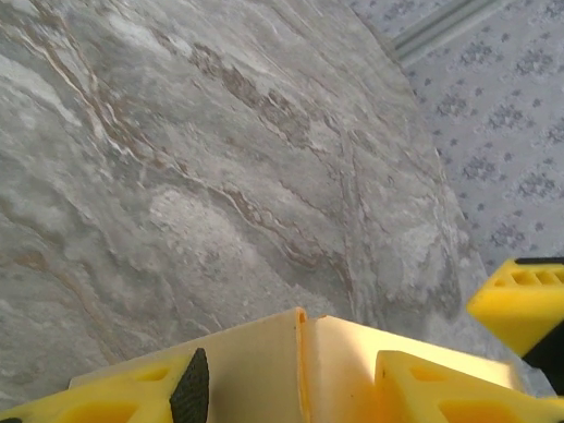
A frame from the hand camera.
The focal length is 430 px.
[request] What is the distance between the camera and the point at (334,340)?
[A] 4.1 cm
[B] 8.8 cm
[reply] [B]
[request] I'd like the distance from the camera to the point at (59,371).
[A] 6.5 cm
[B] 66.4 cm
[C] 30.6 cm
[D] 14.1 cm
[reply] [D]
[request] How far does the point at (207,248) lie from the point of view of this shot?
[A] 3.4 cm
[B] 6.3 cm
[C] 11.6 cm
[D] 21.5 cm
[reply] [D]
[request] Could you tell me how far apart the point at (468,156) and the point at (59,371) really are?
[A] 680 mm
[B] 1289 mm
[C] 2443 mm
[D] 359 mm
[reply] [A]
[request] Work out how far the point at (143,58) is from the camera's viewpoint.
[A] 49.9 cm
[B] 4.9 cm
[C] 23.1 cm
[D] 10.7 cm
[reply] [C]
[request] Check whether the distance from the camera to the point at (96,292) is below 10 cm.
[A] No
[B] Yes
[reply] [A]
